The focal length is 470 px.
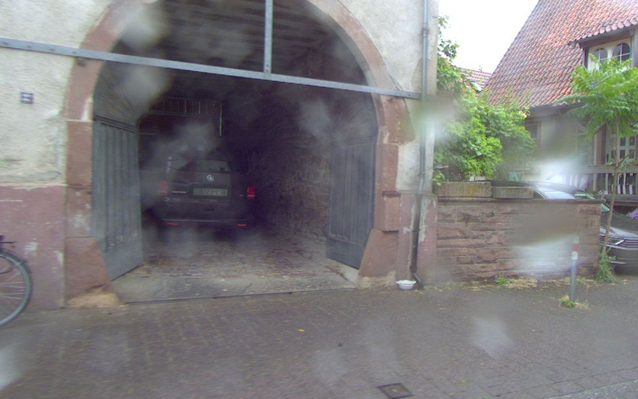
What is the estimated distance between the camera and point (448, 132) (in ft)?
23.7

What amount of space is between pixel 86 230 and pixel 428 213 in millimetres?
4432

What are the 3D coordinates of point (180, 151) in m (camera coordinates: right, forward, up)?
(-2.41, 8.42, 0.81)

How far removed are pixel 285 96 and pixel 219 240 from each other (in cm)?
342

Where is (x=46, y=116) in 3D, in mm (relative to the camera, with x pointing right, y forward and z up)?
(-2772, 4946, 811)

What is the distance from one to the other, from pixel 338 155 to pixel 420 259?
2.07 metres

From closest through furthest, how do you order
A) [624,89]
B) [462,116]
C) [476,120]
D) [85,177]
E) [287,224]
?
[85,177], [624,89], [462,116], [287,224], [476,120]

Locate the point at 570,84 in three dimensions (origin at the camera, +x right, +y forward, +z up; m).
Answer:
(4.30, 7.93, 1.88)

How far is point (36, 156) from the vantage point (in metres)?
4.94

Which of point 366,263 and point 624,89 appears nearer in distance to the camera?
point 366,263

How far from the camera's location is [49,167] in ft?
16.4

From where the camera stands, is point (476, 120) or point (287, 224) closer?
point (287, 224)

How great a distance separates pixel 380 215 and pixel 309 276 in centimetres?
138

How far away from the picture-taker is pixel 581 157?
15112mm

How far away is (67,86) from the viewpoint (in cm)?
498

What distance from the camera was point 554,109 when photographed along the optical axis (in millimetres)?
15536

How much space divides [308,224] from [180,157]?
2639mm

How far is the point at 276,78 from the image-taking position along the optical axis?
19.3ft

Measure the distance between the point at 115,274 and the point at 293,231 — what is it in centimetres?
429

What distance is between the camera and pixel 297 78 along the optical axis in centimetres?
606

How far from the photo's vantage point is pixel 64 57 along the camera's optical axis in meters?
5.02

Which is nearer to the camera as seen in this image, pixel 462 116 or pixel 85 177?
pixel 85 177

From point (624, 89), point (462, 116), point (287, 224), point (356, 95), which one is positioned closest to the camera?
point (356, 95)
